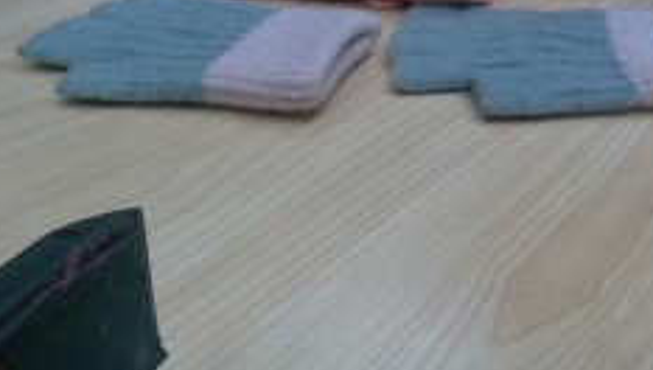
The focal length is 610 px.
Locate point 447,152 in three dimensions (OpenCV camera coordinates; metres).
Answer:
(0.046, -0.012, 0.227)

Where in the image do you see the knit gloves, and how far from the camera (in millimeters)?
[205, 51], 282 millimeters

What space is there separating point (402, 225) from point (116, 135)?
125 mm

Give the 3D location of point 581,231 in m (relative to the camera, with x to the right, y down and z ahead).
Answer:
(0.082, 0.015, 0.187)

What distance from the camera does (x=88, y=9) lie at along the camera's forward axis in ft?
1.211

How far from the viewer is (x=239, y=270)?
7.25 inches

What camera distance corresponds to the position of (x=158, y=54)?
284mm

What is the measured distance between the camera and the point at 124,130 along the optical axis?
0.255 meters

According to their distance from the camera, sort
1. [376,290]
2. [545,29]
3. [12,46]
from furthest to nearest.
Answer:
[12,46]
[545,29]
[376,290]

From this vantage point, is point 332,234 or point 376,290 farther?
point 332,234

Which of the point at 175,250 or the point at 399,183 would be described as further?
the point at 399,183

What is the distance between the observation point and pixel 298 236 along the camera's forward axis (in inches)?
7.67

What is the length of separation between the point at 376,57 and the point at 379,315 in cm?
16.5

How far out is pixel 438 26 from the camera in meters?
0.301

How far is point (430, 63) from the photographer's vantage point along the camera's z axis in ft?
0.895

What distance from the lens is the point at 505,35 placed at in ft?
0.943

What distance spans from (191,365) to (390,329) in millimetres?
52
